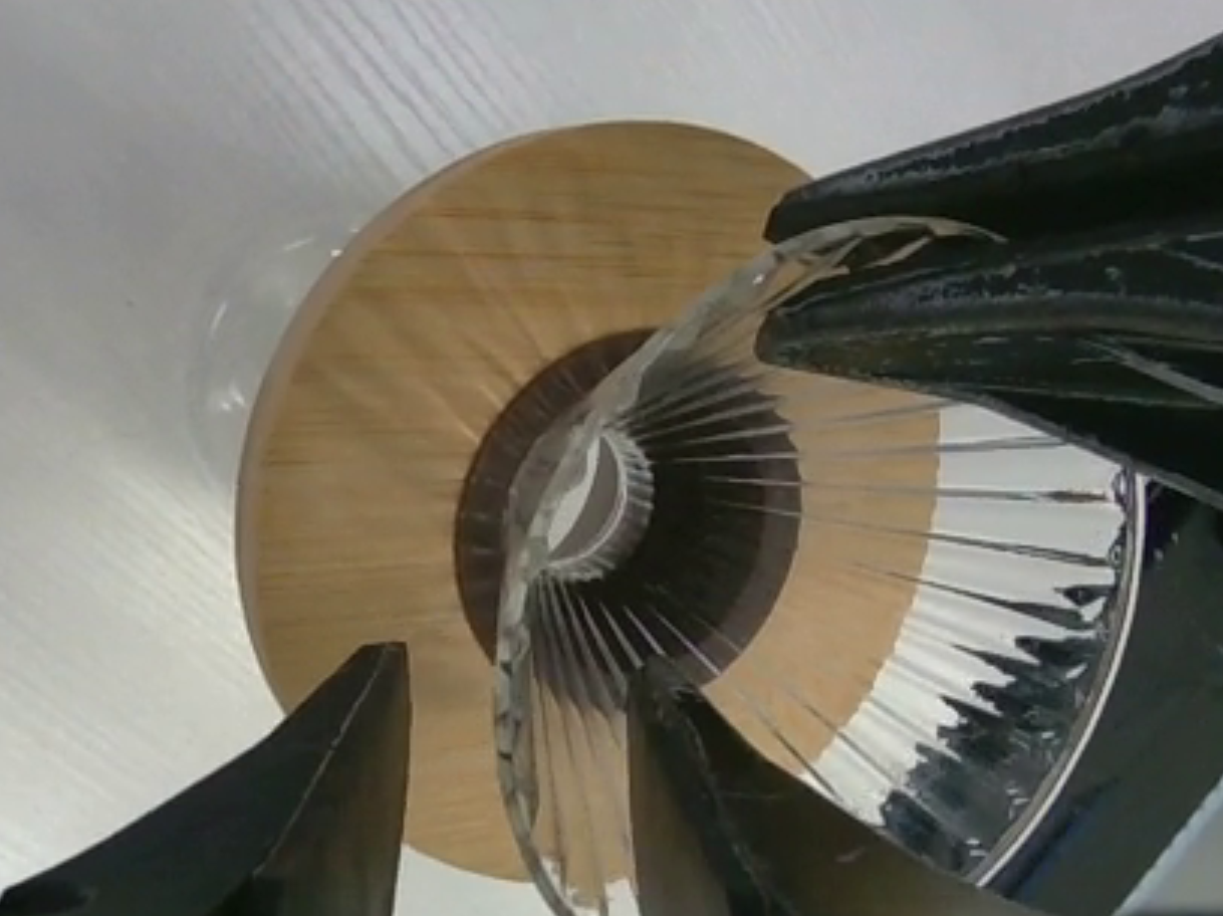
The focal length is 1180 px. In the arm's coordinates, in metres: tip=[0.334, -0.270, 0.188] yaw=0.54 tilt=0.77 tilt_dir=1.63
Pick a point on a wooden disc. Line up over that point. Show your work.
Wooden disc: pixel (558, 239)
Spot straight below the gripper: (440, 632)
Offset right in the picture ~ 0.017 m
Offset up in the picture ~ 0.056 m
Picture right, in the arm's axes = (cos(yaw), sin(yaw)) = (cos(0.54), sin(0.54)) = (0.858, 0.514)
Picture up, in the arm's axes = (-sin(yaw), cos(yaw)) = (-0.514, 0.858)
Move = offset right * picture right + offset up * picture up = 0.017 * (0.858, 0.514) + 0.056 * (-0.514, 0.858) = (-0.014, 0.057) m
New position = tip + move = (0.334, -0.270) + (-0.014, 0.057) = (0.320, -0.213) m
Length of the move = sqrt((-0.014)**2 + 0.057**2) = 0.059 m
Lined up already (within 0.02 m)? 0.059 >= 0.02, so no
